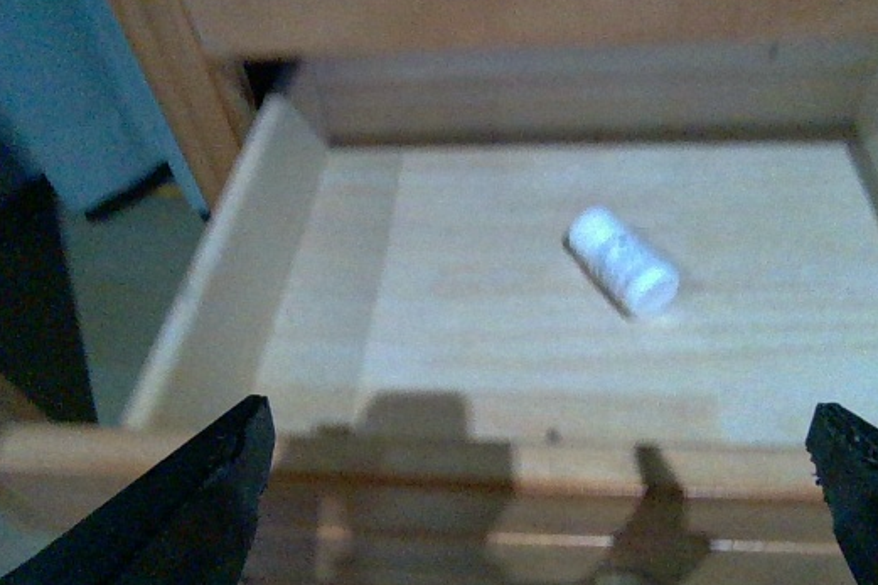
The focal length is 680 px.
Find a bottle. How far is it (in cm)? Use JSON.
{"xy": [624, 260], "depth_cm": 33.5}
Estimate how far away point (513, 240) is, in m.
0.38
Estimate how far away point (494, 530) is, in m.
0.20
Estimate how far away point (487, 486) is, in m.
0.18
